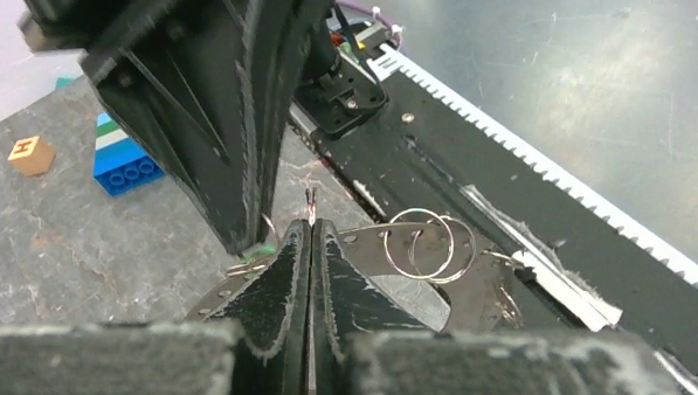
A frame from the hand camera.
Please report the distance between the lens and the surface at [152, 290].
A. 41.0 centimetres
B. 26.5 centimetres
A.
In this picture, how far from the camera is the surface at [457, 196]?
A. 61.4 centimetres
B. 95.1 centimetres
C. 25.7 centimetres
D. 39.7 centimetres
D.
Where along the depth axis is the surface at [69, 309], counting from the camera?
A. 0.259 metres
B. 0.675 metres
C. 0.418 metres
C.
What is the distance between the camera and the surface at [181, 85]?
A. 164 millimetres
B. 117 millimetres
A.
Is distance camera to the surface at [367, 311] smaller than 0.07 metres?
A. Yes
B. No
B.
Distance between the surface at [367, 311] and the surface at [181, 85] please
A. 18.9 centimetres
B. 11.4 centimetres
B.
